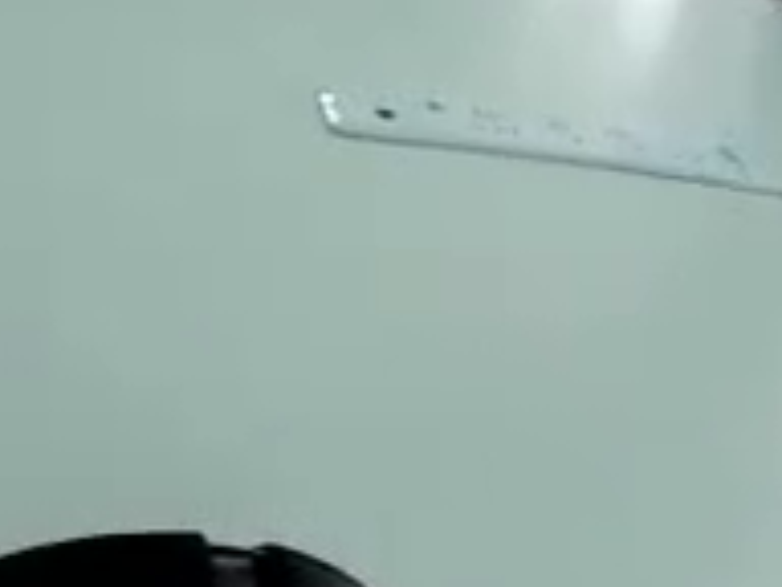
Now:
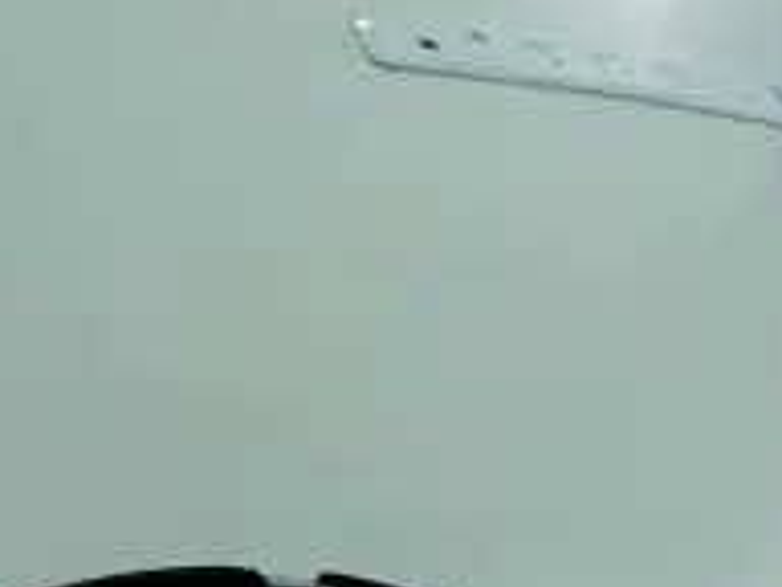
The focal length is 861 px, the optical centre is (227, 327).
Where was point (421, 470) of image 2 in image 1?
[370, 499]
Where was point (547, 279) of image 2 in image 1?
[495, 329]
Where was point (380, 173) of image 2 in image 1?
[341, 233]
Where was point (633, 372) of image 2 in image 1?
[573, 414]
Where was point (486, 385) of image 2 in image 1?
[433, 424]
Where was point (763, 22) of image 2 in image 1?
[722, 86]
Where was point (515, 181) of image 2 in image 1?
[468, 240]
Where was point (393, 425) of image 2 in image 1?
[345, 459]
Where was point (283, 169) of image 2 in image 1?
[250, 229]
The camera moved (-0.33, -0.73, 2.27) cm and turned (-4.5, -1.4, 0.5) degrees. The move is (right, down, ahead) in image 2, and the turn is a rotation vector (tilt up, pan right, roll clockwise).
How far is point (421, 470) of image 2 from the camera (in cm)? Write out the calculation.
Same point in image 1: (370, 499)
Lens distortion: small
Corrected for the turn = (370, 499) rotated by (4.5, 1.4, -0.5) degrees = (391, 429)
Shift in y = 429 − 470 = -41 px
Pixels from centre = 429 − 327 = 102 px
Depth = (focal length × move down − pixels from centre × move ahead) / shift = (861 × (-0.73) − 102 × 2.27) / (-41) = (-628.53 − 231.54) / (-41) = -860.07 / (-41) = 21.0 cm
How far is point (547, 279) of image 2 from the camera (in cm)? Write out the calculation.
Same point in image 1: (495, 329)
Lens distortion: too large to triangulate
Depth ≈ 26.9 cm
